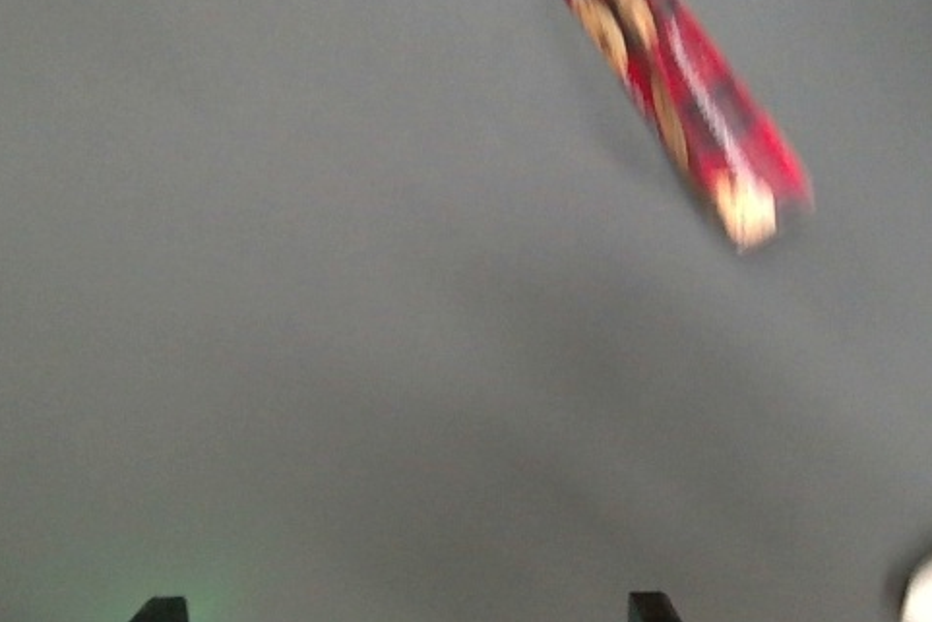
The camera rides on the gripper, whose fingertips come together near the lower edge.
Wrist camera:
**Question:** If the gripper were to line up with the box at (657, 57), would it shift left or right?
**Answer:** right

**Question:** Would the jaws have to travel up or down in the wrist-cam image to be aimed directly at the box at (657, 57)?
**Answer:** up

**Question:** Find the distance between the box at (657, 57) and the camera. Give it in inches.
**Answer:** 15.4

